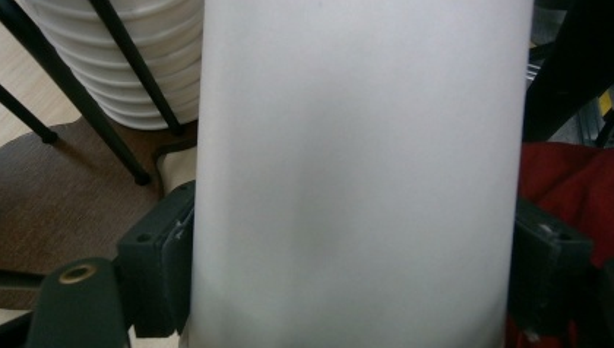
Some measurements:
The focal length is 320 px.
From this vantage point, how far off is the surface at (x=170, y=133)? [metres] 0.202 m
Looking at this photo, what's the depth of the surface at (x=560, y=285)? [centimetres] 6.3 cm
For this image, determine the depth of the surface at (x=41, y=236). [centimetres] 16.7 cm
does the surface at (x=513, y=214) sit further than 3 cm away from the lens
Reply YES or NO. YES
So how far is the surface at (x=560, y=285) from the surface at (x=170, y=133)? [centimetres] 20.2 cm
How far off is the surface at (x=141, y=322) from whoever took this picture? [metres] 0.067 m
